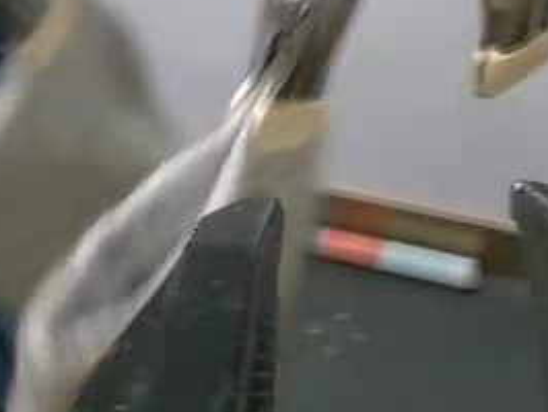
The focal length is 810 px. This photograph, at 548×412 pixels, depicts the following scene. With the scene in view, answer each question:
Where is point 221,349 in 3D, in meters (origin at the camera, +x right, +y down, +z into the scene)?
(-0.004, 0.012, 0.069)

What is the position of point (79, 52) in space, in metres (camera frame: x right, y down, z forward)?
(-0.059, -0.047, 0.249)

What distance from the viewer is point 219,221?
0.088 metres

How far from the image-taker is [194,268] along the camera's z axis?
0.260ft

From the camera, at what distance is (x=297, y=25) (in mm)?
159

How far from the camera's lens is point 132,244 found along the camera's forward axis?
6.42 inches

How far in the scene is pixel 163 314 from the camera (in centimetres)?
7.4

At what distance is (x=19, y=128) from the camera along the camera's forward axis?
0.238 m

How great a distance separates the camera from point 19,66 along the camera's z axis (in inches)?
9.25

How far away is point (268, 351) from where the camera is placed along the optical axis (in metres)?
0.080

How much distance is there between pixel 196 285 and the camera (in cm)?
7.7

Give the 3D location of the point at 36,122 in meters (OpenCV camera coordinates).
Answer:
(-0.070, -0.025, 0.241)
